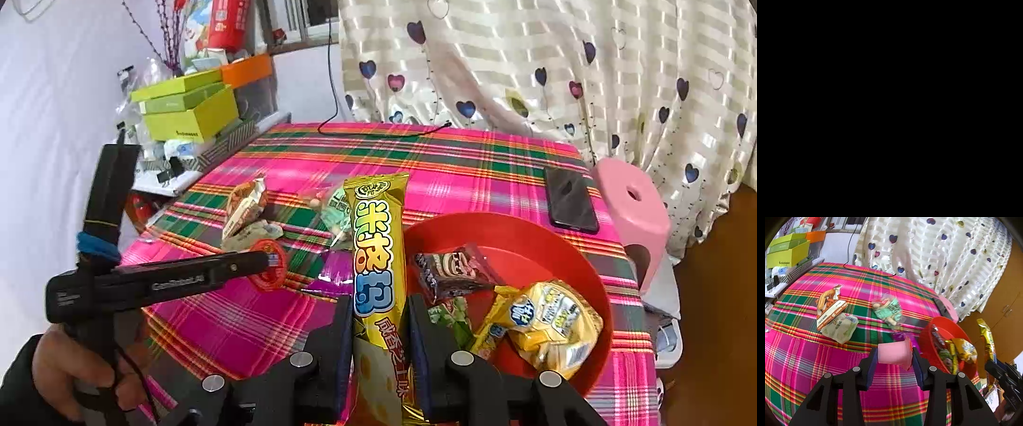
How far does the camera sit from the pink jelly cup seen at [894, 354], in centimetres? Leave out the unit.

11.9

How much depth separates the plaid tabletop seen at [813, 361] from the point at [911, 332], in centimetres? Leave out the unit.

14.3

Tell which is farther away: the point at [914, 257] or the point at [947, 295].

point at [947, 295]

